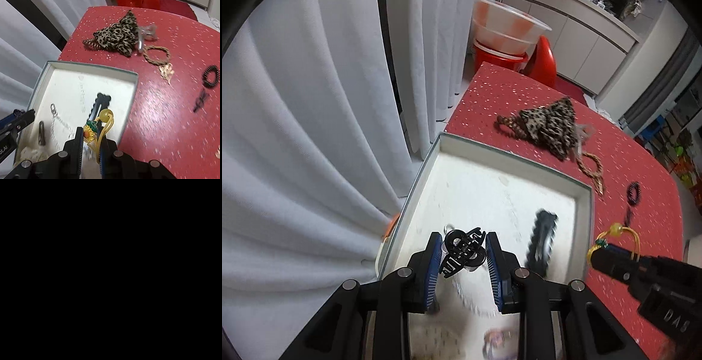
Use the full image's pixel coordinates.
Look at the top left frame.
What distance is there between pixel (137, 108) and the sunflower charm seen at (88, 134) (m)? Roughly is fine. 0.12
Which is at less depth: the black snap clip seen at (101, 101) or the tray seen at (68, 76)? black snap clip
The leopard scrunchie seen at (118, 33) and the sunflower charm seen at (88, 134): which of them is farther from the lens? leopard scrunchie
